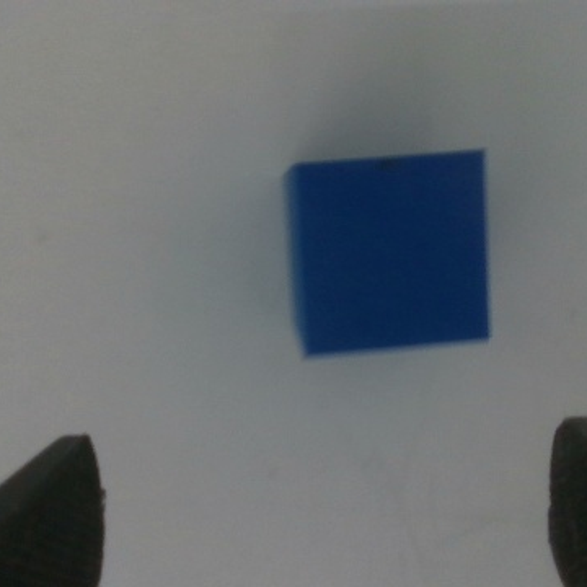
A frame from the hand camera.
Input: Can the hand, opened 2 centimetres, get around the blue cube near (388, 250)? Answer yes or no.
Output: No.
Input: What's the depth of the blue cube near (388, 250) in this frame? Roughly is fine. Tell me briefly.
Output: The distance from the camera to the blue cube near (388, 250) is 19 centimetres.
